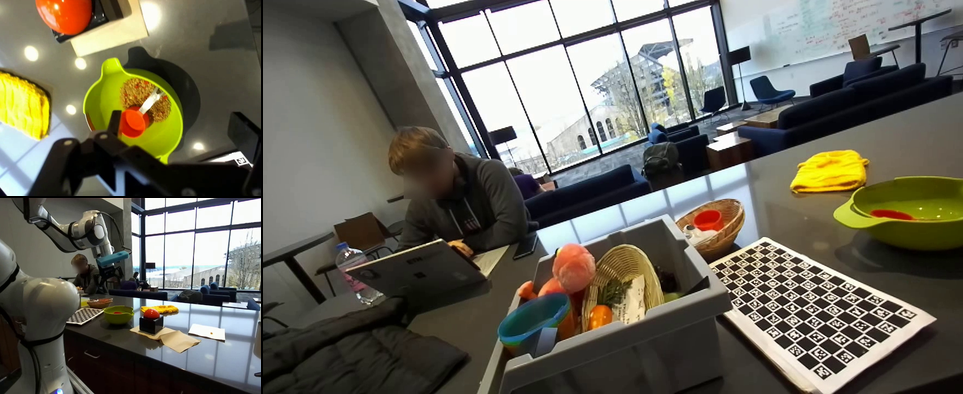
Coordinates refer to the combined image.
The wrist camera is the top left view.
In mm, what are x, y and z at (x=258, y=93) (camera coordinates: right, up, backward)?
(231, 9, -349)

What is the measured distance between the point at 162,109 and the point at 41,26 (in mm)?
314

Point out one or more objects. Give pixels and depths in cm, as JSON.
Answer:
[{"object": "measuring cup", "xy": [135, 120], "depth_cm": 43.4}, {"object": "green bowl", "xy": [153, 141], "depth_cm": 42.0}]

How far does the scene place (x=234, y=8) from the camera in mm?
307

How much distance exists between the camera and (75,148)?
0.10m

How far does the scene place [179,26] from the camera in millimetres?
345

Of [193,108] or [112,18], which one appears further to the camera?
[193,108]

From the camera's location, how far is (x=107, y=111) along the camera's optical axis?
17.10 inches

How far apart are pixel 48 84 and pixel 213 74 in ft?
1.26

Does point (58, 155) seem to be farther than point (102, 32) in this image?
No

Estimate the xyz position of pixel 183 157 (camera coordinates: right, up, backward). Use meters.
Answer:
(0.123, -0.140, -0.463)

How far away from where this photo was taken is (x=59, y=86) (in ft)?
1.62

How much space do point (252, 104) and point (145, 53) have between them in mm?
222

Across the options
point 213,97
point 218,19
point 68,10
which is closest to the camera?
point 68,10

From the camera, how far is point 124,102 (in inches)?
17.15

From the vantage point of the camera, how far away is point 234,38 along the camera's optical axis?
325mm

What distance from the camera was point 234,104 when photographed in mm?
371

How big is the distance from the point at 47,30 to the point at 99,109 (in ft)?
0.67
